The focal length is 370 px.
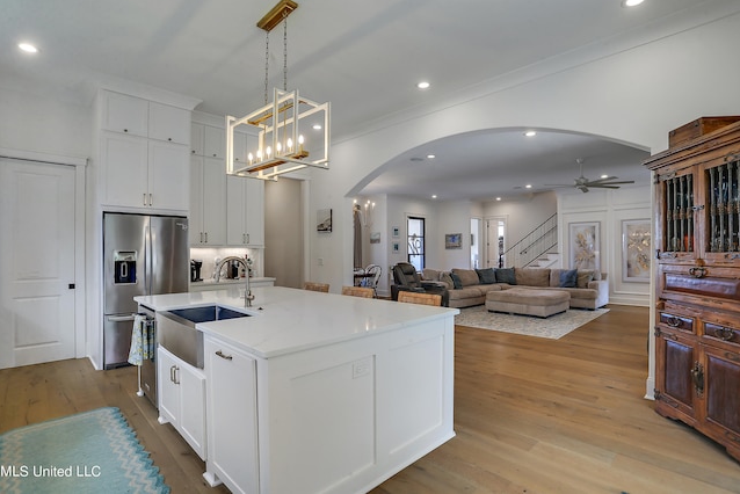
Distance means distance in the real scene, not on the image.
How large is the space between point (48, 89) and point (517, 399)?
574 cm

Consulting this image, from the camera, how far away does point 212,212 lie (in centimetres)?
508

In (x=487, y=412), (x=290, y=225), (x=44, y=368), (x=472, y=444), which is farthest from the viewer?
(x=290, y=225)

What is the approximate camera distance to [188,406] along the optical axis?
7.50ft

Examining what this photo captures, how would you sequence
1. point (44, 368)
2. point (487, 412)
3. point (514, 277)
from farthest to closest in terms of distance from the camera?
point (514, 277) → point (44, 368) → point (487, 412)

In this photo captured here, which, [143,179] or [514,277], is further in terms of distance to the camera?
[514,277]

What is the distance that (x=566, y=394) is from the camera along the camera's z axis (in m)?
3.31

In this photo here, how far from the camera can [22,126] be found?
4.16 m

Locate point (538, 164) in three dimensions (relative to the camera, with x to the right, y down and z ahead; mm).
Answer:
(3253, -1598, 7196)

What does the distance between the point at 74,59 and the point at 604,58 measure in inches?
189

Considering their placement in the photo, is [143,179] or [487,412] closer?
[487,412]

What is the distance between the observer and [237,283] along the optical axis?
5.21m

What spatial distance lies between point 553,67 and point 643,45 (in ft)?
2.23

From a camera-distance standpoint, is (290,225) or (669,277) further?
(290,225)

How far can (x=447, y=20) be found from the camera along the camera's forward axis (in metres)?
2.90

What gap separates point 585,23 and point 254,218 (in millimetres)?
4445

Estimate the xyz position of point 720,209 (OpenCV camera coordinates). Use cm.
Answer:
(219, -24, 234)

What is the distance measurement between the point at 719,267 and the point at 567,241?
829 centimetres

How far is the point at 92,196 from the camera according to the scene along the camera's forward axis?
4409 mm

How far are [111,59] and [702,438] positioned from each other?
18.5ft

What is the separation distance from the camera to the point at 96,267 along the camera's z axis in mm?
4087

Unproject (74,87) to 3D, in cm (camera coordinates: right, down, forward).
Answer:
(-319, -173, 404)

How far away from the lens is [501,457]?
229 centimetres
